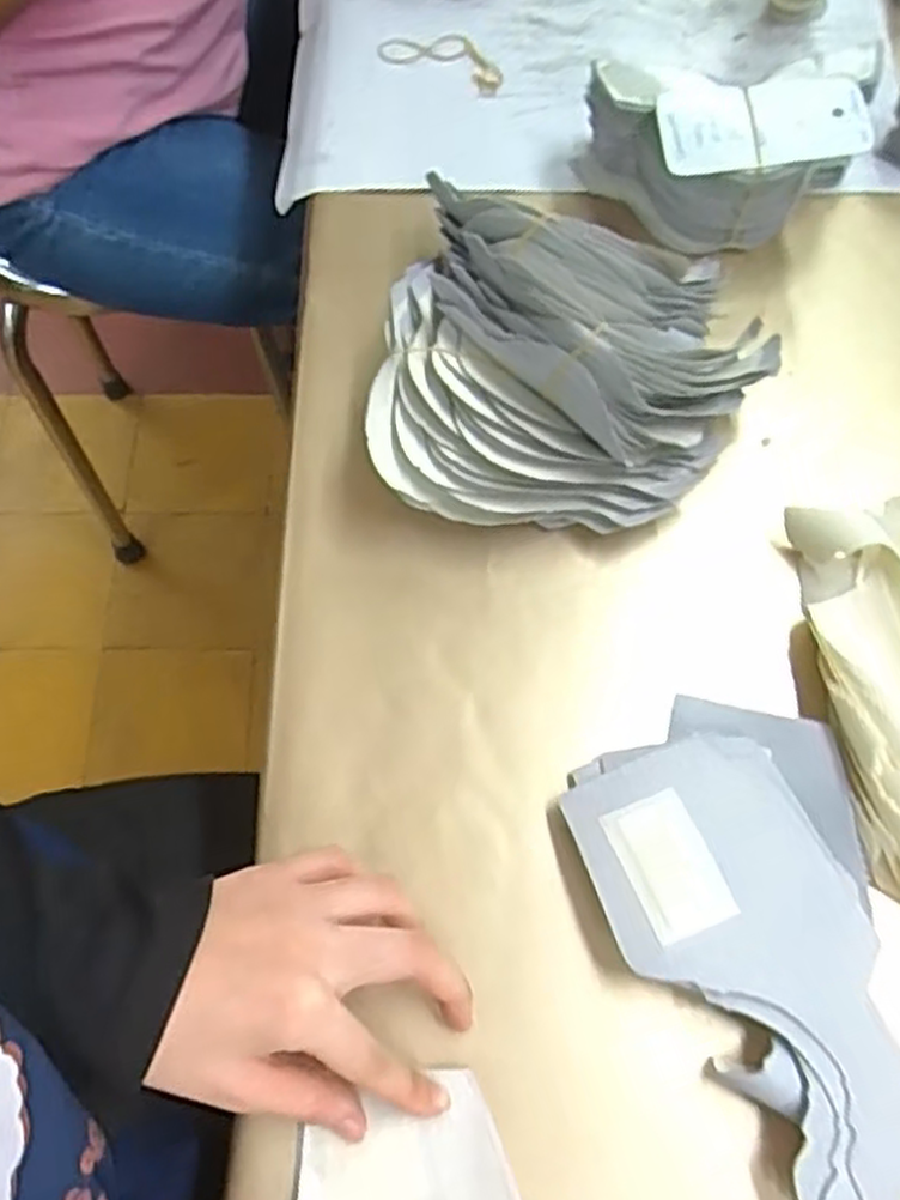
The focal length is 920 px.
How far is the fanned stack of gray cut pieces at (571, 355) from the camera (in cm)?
44.8
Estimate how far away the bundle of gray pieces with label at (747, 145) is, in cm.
49.7
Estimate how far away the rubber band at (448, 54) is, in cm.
57.9
